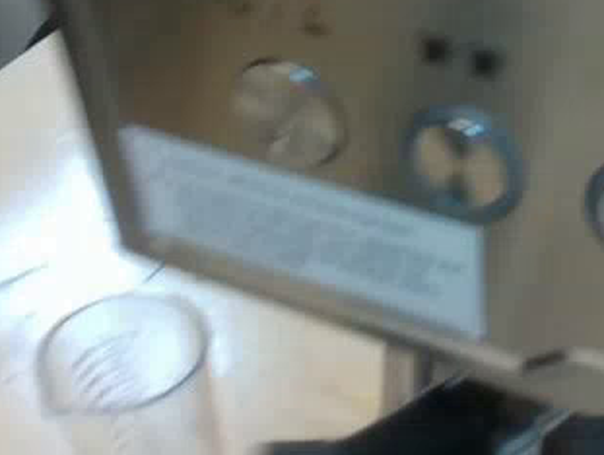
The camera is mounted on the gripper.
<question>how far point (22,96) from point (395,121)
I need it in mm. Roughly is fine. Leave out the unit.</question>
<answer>546</answer>
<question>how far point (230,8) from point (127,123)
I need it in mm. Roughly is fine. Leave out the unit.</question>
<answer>40</answer>
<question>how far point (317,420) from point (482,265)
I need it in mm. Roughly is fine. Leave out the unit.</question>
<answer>315</answer>
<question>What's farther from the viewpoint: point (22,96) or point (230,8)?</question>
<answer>point (22,96)</answer>
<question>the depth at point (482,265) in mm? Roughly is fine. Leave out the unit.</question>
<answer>190</answer>
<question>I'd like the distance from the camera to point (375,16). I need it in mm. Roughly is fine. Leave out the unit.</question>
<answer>169</answer>
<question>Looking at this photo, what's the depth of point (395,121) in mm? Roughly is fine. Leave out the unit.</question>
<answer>180</answer>
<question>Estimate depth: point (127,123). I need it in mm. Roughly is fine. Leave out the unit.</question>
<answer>215</answer>
